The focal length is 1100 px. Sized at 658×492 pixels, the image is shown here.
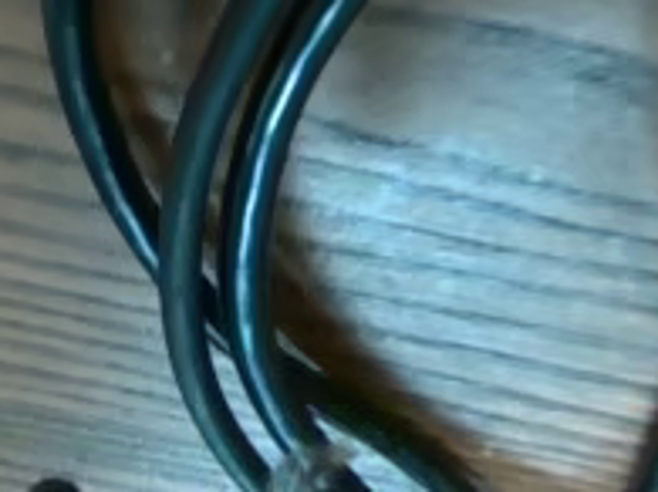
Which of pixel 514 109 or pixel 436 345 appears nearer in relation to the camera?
pixel 514 109

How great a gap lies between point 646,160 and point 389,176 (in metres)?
0.024

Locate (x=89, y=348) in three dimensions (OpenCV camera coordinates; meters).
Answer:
(-0.030, 0.013, 0.135)

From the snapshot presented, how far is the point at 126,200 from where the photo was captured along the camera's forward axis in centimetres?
11.2

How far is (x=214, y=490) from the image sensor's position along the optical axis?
0.151 meters

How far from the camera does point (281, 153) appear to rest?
104 mm

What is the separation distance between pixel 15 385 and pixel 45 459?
0.015m

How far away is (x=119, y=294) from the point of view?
12.8cm

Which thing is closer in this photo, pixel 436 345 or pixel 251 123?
pixel 251 123

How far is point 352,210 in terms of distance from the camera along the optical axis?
0.381 ft

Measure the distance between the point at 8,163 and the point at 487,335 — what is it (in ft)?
0.185

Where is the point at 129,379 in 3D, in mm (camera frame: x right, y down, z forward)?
(-25, 17, 138)

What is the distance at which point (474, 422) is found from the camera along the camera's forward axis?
136 mm

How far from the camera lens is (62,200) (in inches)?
4.68

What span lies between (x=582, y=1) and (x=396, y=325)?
4.4 cm

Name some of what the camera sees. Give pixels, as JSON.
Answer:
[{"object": "cables", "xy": [231, 116]}]

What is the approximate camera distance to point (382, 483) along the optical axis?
0.145 meters
